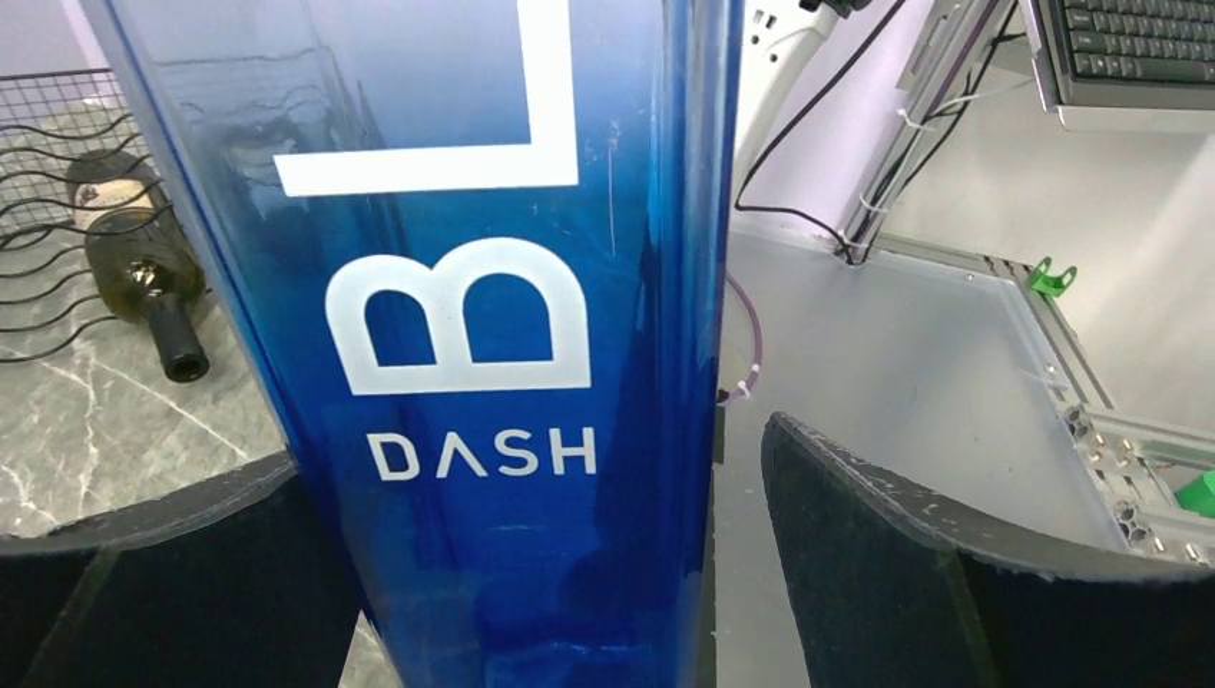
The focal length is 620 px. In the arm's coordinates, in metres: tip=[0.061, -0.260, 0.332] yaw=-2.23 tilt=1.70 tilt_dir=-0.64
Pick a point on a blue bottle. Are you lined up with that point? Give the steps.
Blue bottle: at (444, 164)
Where the gripper would land, going straight down: below the picture
Error right in the picture: about -0.025 m
Error up in the picture: about -0.031 m (measured in the arm's xy plane; from this camera angle, the point appears above the landing spot)
Picture right, in the arm's axes = (cos(yaw), sin(yaw)) = (cos(-2.23), sin(-2.23)) = (-0.612, -0.790)
Picture up, in the arm's axes = (-sin(yaw), cos(yaw)) = (0.790, -0.612)
Move = error right * picture right + error up * picture up = -0.025 * (-0.612, -0.790) + (-0.031) * (0.790, -0.612) = (-0.009, 0.039) m
New position = tip + move = (0.061, -0.260) + (-0.009, 0.039) = (0.052, -0.221) m
Length of the move = sqrt((-0.009)^2 + 0.039^2) = 0.040 m
Lined up (within 0.02 m)? 0.040 >= 0.02, so no
